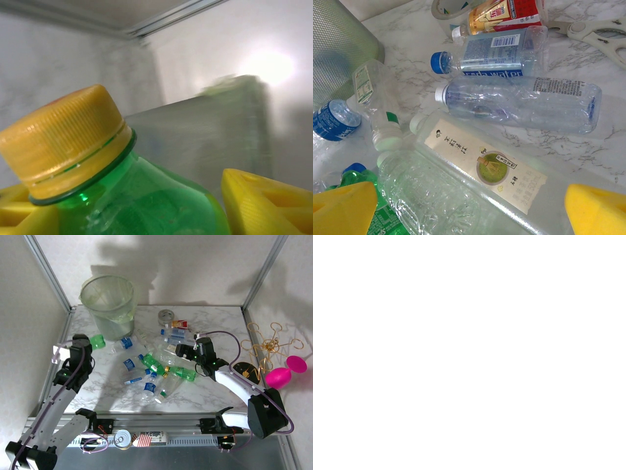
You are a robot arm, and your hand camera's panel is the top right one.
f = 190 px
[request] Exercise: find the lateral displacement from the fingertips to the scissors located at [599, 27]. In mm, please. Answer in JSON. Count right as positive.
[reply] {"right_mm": 153}
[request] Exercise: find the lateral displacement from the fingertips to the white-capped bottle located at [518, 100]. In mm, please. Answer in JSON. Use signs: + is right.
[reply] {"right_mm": 47}
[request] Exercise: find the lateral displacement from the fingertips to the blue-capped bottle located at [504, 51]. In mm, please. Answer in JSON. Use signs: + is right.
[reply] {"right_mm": 36}
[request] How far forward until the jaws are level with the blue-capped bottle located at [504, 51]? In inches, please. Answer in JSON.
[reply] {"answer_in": 6.1}
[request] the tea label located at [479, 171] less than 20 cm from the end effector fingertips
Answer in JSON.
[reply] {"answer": true}
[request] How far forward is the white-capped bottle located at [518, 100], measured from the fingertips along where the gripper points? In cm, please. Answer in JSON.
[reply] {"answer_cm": 11.0}
